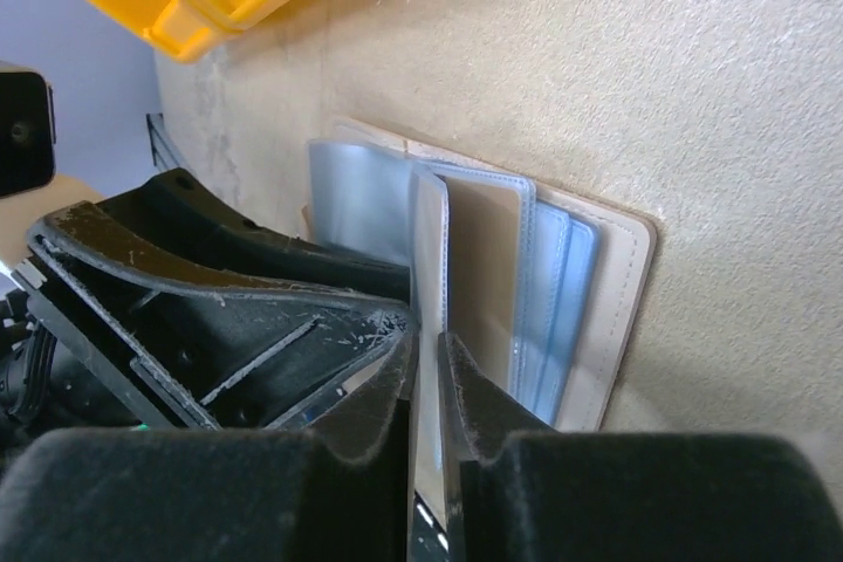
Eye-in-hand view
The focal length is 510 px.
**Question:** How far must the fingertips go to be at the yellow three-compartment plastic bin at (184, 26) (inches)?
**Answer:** 9.5

